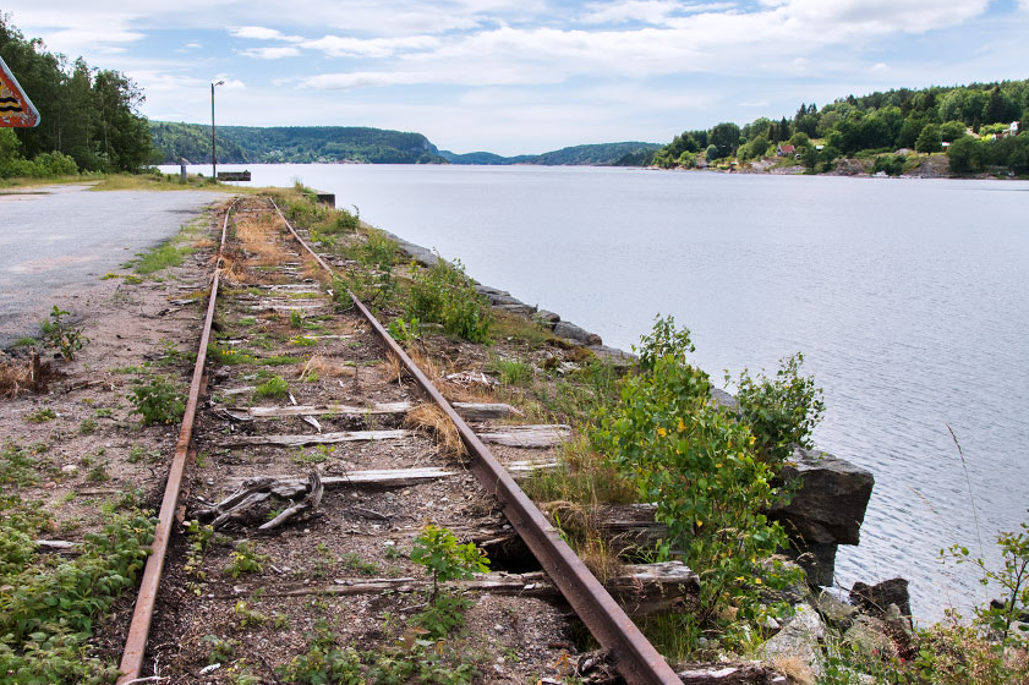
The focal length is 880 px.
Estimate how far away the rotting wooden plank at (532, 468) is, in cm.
559.0
